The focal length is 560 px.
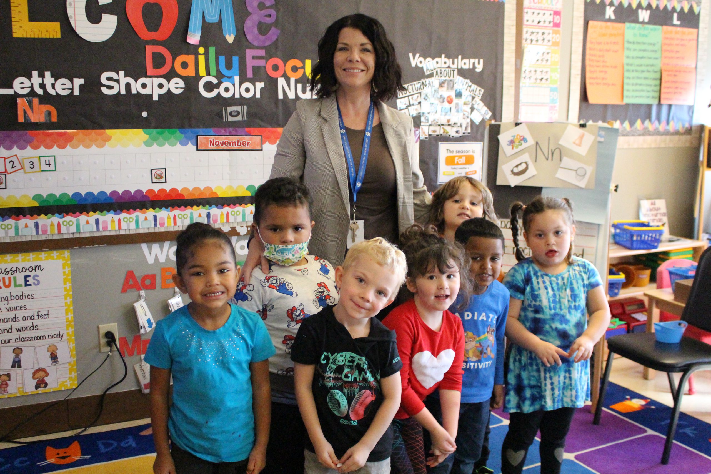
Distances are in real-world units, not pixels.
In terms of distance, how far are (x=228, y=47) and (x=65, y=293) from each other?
1.39 meters

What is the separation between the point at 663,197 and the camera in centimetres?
417

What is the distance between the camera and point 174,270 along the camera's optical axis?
2727 millimetres

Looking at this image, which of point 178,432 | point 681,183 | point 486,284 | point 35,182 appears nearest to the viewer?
point 178,432

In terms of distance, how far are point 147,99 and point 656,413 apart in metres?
2.96

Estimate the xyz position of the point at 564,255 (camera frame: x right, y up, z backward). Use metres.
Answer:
(0.70, -0.06, -1.87)

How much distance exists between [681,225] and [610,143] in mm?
2113

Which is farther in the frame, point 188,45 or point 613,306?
point 613,306

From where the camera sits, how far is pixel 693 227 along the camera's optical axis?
426 cm

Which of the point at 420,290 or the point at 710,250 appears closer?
the point at 420,290

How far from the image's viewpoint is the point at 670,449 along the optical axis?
2.41 m

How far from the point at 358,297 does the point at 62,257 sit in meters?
1.85

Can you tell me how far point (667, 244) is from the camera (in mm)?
3865

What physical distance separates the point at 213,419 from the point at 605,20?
361cm

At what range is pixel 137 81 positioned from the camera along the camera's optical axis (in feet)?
8.39

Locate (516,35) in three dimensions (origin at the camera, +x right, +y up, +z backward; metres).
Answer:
(0.98, 1.22, -3.40)

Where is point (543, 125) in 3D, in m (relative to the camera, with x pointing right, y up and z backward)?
(0.93, 0.55, -2.77)

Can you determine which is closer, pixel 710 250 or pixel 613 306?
pixel 710 250

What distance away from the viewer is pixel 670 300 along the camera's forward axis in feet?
10.0

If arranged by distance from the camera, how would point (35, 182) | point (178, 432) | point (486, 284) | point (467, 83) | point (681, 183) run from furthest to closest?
1. point (681, 183)
2. point (467, 83)
3. point (35, 182)
4. point (486, 284)
5. point (178, 432)

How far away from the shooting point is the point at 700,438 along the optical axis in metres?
2.63

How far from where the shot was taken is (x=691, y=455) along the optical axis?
2.46 metres

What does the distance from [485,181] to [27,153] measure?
7.08ft
